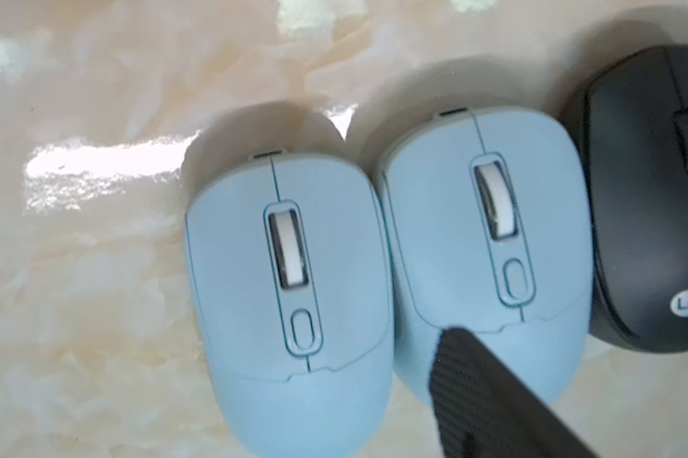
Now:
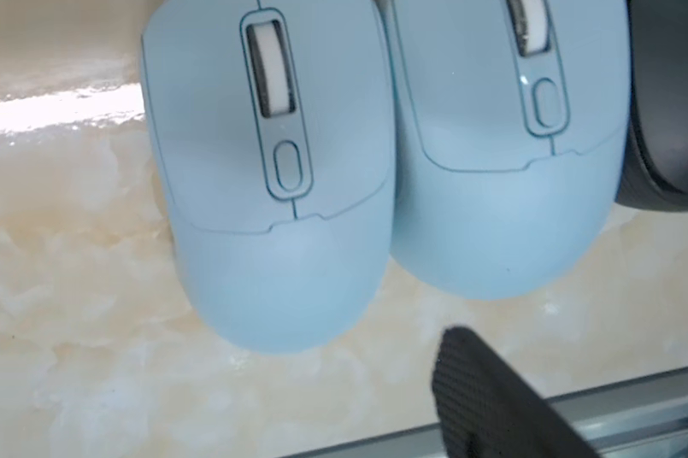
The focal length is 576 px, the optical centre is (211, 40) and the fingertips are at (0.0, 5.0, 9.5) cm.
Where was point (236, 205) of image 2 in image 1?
[261, 358]
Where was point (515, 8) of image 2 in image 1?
[487, 199]
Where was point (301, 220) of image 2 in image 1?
[314, 372]
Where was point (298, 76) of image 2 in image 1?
[310, 255]
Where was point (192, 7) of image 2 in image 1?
[225, 198]
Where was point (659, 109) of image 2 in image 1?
[622, 273]
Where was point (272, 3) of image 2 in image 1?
[289, 196]
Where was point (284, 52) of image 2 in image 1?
[298, 236]
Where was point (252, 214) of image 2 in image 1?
[274, 366]
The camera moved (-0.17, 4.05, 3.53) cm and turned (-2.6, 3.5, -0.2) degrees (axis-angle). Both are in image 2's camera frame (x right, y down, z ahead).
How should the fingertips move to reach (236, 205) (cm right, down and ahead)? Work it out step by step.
In image 1: (261, 358)
Lens distortion: small, but non-square pixels can throw off triangulation
Depth by eye ≈ 12.9 cm
Right of the camera ≈ 0.6 cm
Down from the camera ≈ 3.5 cm
Offset = (right, down, depth) − fingertips = (0.6, 3.5, 12.9) − (0.0, 5.0, 9.5) = (0.6, -1.5, 3.4) cm
Between the fingers? no
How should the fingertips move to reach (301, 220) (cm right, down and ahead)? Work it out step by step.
In image 1: (314, 372)
Lens distortion: small, but non-square pixels can throw off triangulation
Depth by eye ≈ 13.0 cm
Right of the camera ≈ 2.0 cm
Down from the camera ≈ 3.8 cm
Offset = (right, down, depth) − fingertips = (2.0, 3.8, 13.0) − (0.0, 5.0, 9.5) = (2.0, -1.2, 3.5) cm
Between the fingers? no
